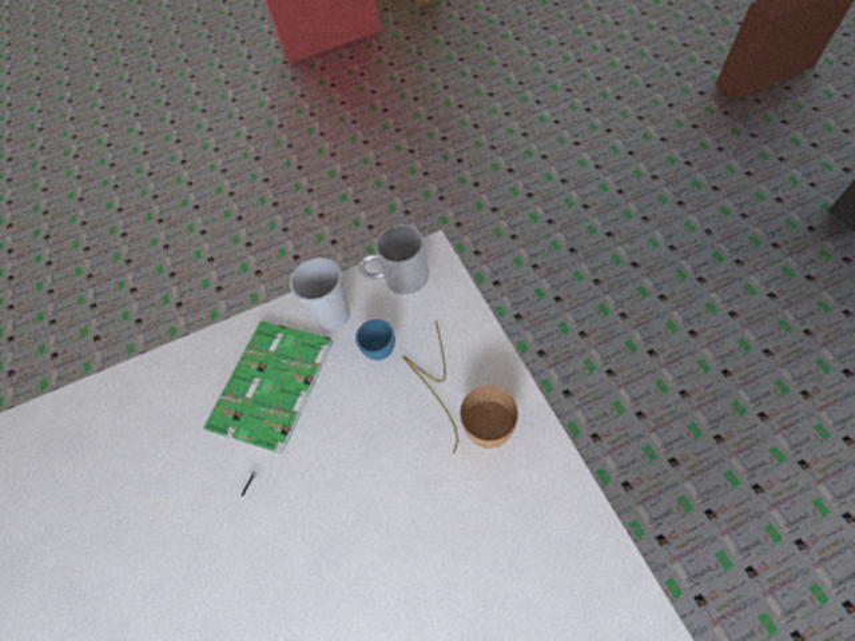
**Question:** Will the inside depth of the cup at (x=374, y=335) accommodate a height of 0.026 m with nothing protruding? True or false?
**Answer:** true

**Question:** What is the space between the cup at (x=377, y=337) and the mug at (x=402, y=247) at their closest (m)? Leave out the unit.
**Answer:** 0.081

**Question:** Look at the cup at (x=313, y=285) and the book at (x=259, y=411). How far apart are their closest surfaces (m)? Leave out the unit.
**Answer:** 0.018

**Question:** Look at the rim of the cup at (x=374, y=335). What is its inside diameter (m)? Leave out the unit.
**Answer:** 0.054

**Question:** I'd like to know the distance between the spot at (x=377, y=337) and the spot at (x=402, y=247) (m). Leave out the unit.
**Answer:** 0.171

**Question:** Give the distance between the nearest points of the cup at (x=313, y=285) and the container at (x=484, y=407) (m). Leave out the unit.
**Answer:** 0.250

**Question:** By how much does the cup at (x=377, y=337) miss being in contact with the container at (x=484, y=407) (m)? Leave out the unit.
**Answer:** 0.146

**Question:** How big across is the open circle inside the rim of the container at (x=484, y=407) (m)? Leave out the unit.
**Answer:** 0.080

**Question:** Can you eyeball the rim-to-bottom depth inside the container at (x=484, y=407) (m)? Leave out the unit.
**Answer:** 0.048

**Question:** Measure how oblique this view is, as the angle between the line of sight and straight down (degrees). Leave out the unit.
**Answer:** 30

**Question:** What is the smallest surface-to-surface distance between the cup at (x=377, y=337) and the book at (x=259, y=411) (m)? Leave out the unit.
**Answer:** 0.055

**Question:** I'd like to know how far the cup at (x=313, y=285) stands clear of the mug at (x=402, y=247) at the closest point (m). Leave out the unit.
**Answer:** 0.042

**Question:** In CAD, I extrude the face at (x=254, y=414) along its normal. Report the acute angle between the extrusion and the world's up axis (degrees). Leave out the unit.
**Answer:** 0

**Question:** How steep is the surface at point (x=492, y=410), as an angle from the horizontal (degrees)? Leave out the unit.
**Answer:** 1

